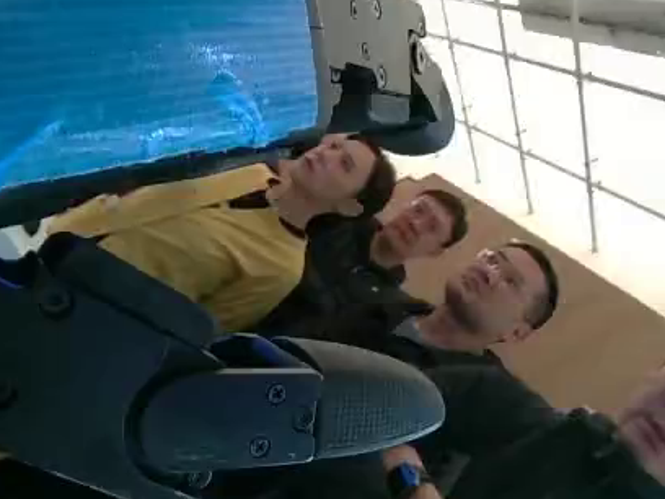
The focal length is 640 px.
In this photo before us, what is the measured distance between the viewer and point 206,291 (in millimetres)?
1325

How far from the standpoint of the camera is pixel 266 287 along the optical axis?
1.36m

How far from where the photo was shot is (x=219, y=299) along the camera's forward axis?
1.34 m

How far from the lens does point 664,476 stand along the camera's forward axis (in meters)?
0.69

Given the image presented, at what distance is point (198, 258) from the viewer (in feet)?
4.29
